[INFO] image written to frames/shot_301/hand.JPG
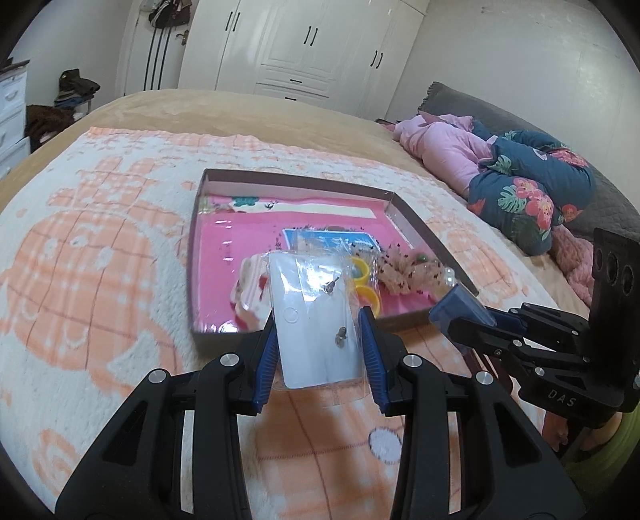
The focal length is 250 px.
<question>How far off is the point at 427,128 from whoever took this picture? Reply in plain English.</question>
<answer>The point at 427,128 has a depth from the camera of 0.886 m.</answer>
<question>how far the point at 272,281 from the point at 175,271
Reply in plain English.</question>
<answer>The point at 272,281 and the point at 175,271 are 0.136 m apart.</answer>
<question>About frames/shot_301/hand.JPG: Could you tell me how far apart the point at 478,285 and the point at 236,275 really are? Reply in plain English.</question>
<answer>The estimated distance from the point at 236,275 to the point at 478,285 is 0.348 m.</answer>
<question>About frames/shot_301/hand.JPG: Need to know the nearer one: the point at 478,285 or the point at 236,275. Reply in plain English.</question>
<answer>Between the point at 478,285 and the point at 236,275, the lens is nearest to the point at 236,275.</answer>
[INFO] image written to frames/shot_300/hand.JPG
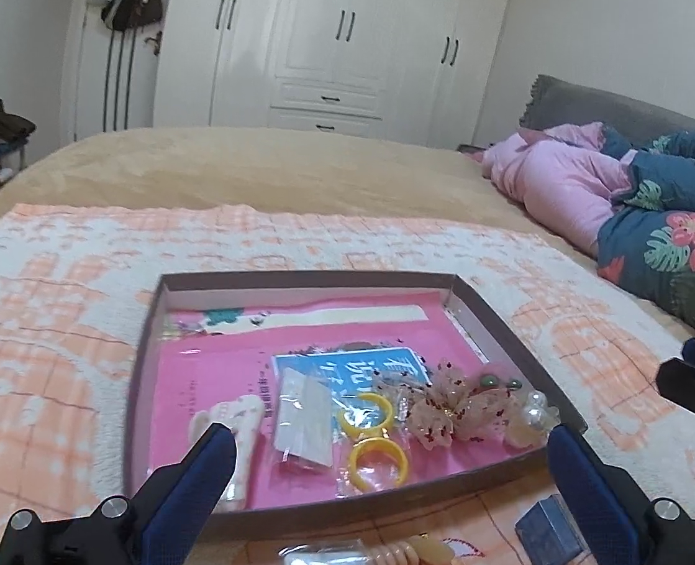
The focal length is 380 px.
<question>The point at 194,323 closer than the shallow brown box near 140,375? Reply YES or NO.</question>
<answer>NO</answer>
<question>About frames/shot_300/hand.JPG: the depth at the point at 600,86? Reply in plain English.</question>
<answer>The camera is separated from the point at 600,86 by 1.600 m.</answer>
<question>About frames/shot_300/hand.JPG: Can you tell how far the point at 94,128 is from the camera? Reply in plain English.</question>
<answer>The photo places the point at 94,128 at a depth of 2.438 m.</answer>
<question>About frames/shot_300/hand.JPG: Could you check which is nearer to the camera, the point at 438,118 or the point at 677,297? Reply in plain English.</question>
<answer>Of the point at 438,118 and the point at 677,297, the camera is closer to the point at 677,297.</answer>
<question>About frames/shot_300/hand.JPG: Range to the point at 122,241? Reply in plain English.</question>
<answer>The point at 122,241 appears at a camera distance of 0.429 m.</answer>
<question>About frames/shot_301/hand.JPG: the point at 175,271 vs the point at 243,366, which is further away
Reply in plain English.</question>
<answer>Comparing the point at 175,271 with the point at 243,366, the object at greater depth is the point at 175,271.</answer>
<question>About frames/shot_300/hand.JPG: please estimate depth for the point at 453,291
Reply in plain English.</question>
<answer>The camera sees the point at 453,291 at a depth of 0.403 m.</answer>
